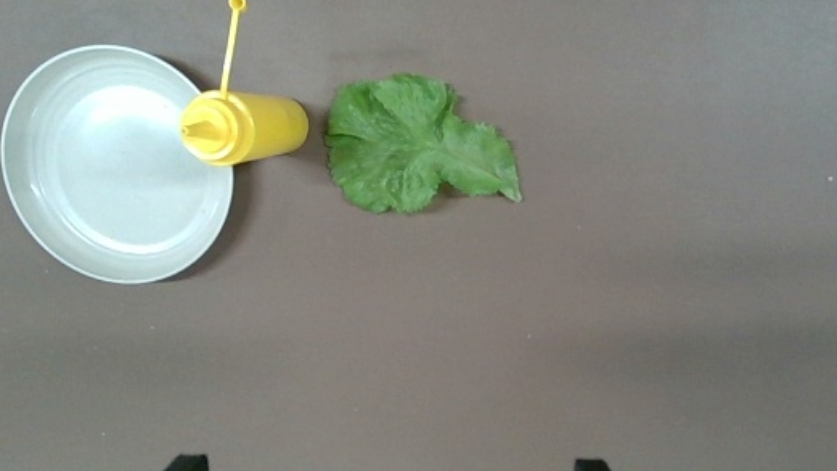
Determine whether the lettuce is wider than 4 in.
yes
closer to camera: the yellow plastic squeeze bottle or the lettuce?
yellow plastic squeeze bottle
